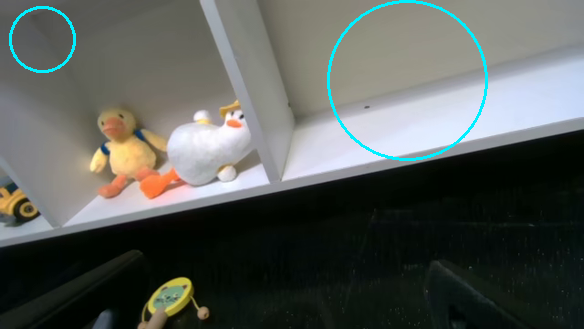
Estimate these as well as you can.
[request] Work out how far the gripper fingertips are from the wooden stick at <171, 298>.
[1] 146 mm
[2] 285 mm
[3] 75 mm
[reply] [2] 285 mm
